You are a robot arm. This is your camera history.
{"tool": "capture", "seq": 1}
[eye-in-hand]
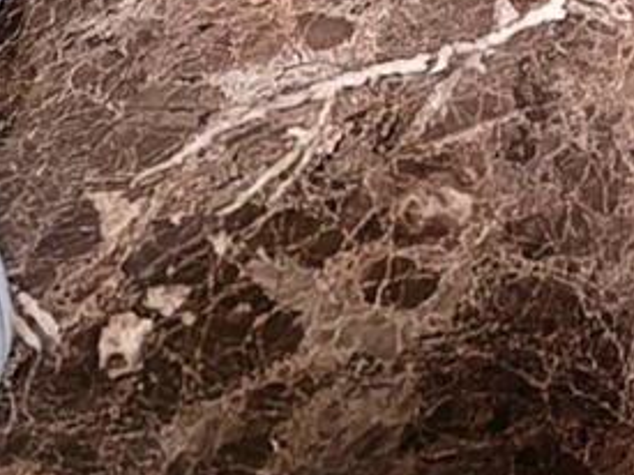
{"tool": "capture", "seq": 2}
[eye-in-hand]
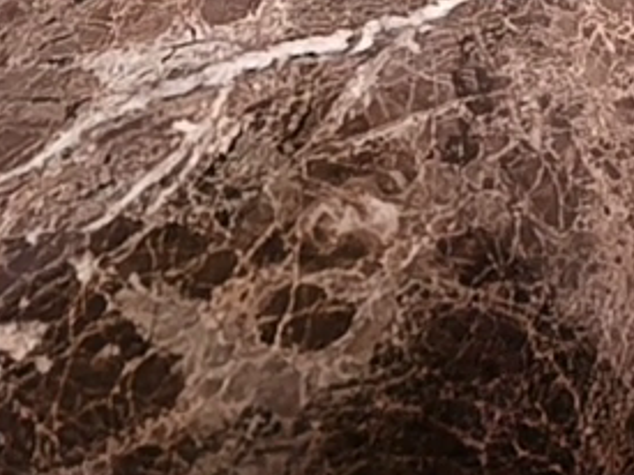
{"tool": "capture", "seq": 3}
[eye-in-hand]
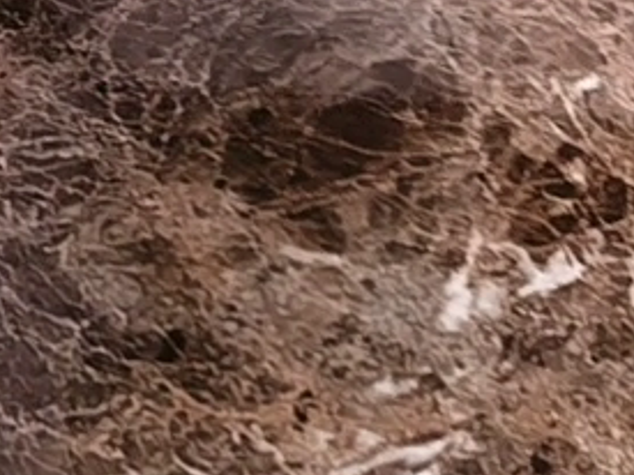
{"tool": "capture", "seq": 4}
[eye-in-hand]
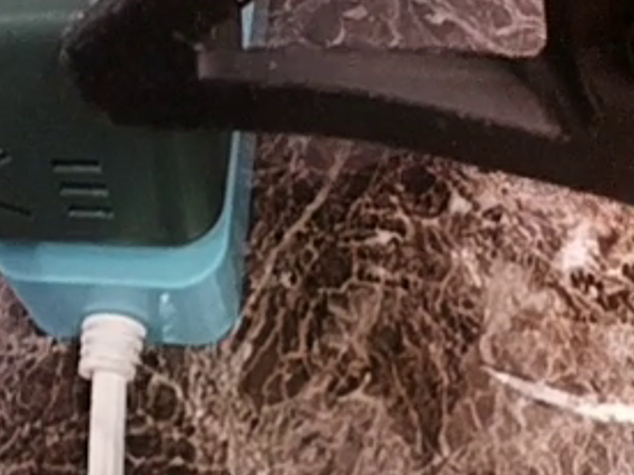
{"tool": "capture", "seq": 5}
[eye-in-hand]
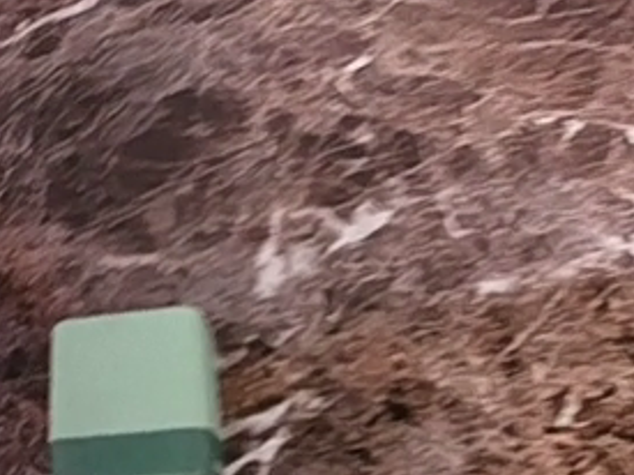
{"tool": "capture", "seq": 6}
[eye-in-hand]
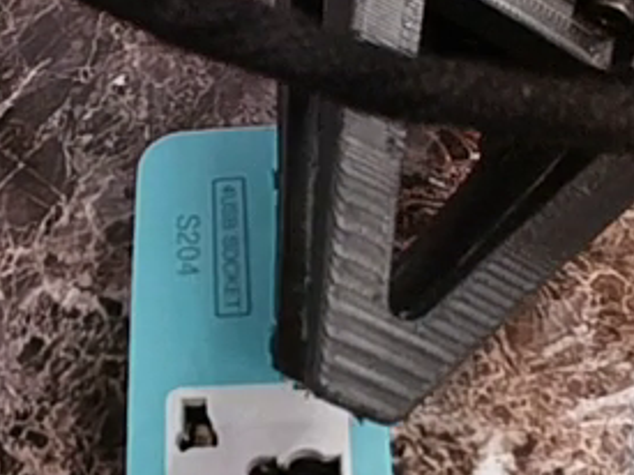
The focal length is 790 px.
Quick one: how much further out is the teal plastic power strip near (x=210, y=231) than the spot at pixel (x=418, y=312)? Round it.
The depth gap between the spot at pixel (x=418, y=312) and the farther teal plastic power strip near (x=210, y=231) is 0.05 m.
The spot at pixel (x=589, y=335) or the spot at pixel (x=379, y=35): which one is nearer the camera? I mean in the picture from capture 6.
From the camera's viewpoint, the closer of the spot at pixel (x=589, y=335) and the spot at pixel (x=379, y=35) is the spot at pixel (x=379, y=35).
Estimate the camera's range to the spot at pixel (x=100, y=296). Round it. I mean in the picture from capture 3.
Looking through the camera, the spot at pixel (x=100, y=296) is about 0.21 m away.
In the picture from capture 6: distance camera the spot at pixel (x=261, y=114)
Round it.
The spot at pixel (x=261, y=114) lies at roughly 0.22 m from the camera.
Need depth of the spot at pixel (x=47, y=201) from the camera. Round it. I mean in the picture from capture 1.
Relative to the camera, the spot at pixel (x=47, y=201) sits at a depth of 0.20 m.
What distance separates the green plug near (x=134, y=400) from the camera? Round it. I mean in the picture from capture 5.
Measured from the camera, the green plug near (x=134, y=400) is 0.18 m away.
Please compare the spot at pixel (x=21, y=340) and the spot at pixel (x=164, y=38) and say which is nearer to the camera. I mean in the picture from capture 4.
Between the spot at pixel (x=21, y=340) and the spot at pixel (x=164, y=38), the lens is nearest to the spot at pixel (x=164, y=38).
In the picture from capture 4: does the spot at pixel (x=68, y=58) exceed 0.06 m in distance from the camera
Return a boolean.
True
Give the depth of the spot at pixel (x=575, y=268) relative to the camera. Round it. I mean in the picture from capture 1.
The camera is separated from the spot at pixel (x=575, y=268) by 0.20 m.
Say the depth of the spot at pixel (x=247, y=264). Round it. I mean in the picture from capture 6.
The spot at pixel (x=247, y=264) appears at a camera distance of 0.16 m.
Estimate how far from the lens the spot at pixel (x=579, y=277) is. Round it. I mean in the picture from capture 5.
The spot at pixel (x=579, y=277) lies at roughly 0.22 m from the camera.
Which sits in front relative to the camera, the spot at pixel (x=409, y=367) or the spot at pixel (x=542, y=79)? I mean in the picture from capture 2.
From the camera's viewpoint, the closer of the spot at pixel (x=409, y=367) and the spot at pixel (x=542, y=79) is the spot at pixel (x=409, y=367).
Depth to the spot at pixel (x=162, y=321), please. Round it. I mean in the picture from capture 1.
The camera sees the spot at pixel (x=162, y=321) at a depth of 0.19 m.
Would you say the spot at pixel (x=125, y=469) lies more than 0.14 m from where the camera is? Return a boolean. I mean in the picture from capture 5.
True
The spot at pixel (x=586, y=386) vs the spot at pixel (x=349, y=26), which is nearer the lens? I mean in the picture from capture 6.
Of the spot at pixel (x=586, y=386) and the spot at pixel (x=349, y=26), nearest the camera position is the spot at pixel (x=349, y=26).
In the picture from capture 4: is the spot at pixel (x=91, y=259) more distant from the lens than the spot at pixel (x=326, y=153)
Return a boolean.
False
